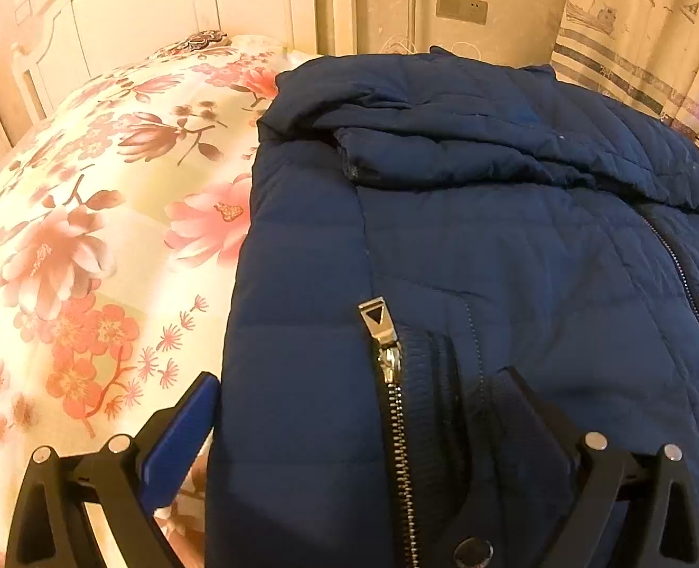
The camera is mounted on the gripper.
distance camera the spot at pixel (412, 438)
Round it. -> 10 cm
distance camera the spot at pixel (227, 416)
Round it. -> 11 cm
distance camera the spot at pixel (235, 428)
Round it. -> 10 cm
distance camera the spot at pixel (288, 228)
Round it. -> 16 cm
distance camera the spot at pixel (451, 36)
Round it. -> 84 cm
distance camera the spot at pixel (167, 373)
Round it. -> 13 cm
